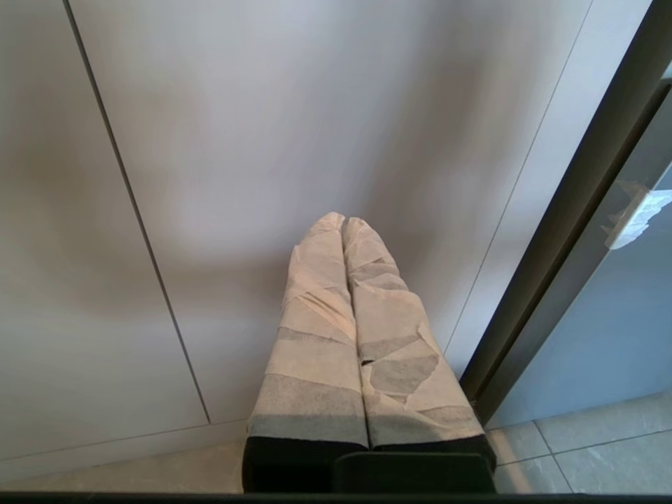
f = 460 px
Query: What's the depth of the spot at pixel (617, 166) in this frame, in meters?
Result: 0.597 meters or so.
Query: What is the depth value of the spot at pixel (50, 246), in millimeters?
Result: The spot at pixel (50, 246) sits about 472 millimeters away.
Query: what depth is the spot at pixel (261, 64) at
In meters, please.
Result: Approximately 0.397 meters.
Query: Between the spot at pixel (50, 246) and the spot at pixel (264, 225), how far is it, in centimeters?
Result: 23.5 centimeters
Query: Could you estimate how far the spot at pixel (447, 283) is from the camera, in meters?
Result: The spot at pixel (447, 283) sits about 0.736 meters away.
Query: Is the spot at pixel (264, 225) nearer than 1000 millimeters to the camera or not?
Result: Yes
